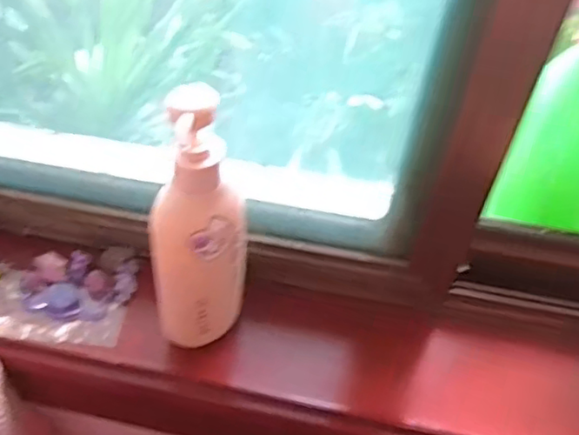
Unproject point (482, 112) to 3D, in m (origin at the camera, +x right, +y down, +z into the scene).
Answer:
(0.103, -0.057, 0.344)

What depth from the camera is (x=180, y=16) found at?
912 mm

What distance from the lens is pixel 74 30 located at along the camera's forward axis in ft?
2.893

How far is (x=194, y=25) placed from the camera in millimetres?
923

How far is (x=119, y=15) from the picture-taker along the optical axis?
885 millimetres

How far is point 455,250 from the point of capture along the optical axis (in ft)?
1.415

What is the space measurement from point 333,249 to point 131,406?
0.204m

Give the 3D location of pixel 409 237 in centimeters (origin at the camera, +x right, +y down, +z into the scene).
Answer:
(8.1, 1.4, 43.4)

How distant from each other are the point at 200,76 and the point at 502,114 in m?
0.682

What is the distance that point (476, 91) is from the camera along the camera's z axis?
33.6cm

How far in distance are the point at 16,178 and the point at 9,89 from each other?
526 mm

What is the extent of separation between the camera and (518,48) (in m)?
0.317

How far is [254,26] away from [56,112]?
1.105 ft

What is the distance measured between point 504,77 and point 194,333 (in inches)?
9.77

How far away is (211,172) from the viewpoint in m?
0.345

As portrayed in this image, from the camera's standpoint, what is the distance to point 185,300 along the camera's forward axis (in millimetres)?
388

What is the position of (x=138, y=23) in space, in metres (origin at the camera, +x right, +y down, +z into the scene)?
(-0.229, -0.288, 0.899)
